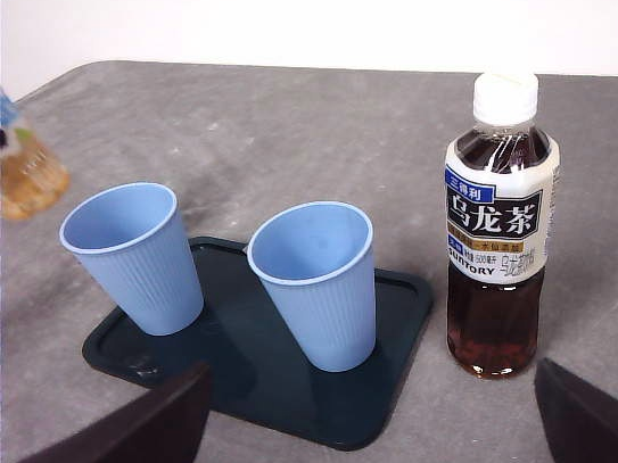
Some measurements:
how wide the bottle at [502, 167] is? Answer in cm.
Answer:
5.5
